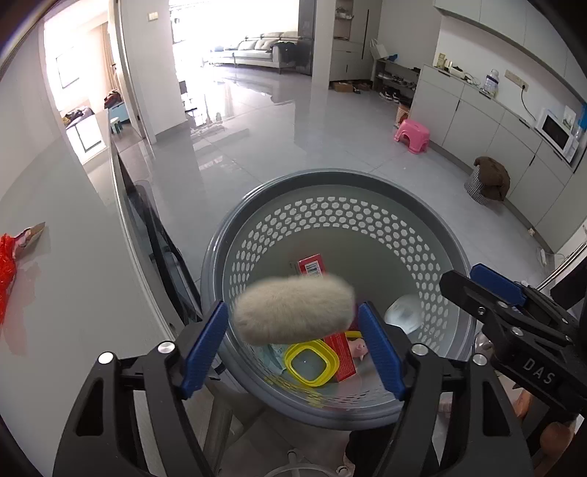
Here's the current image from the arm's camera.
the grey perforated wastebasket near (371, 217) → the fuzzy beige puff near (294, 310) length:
0.201 meters
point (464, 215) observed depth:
1.280 meters
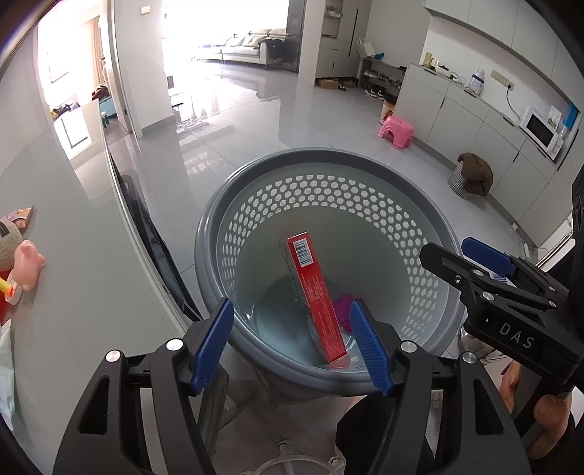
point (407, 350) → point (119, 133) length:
2.929 meters
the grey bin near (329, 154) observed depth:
0.258 meters
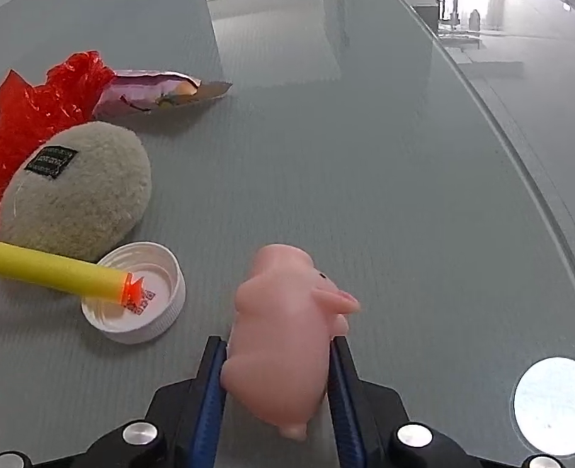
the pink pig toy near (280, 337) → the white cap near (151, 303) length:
0.067 meters
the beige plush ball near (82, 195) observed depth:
0.158 meters
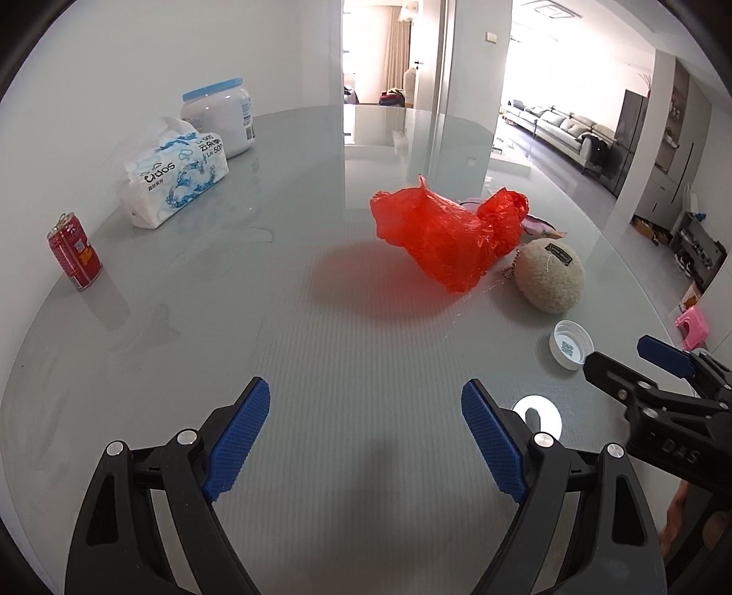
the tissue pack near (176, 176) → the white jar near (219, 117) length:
0.184 meters
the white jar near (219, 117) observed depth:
0.359 meters
